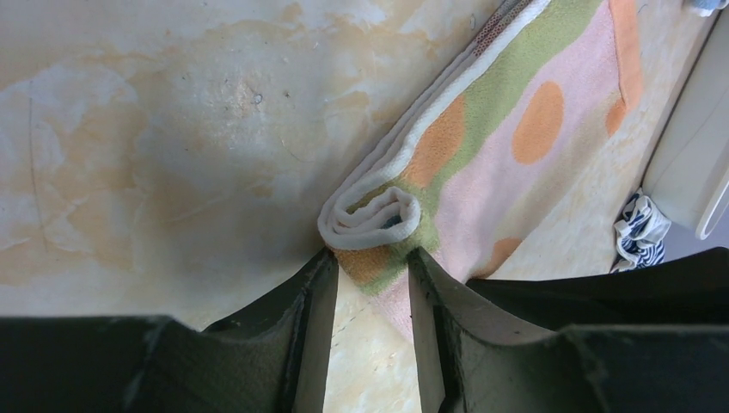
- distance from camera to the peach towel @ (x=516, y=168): 8 inches
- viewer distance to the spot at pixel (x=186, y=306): 5 inches
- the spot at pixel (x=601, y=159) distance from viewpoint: 14 inches
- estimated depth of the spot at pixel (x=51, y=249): 3 inches
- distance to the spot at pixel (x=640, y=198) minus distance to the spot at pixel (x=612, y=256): -3 inches
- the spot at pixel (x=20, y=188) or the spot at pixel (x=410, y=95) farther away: The spot at pixel (x=410, y=95)
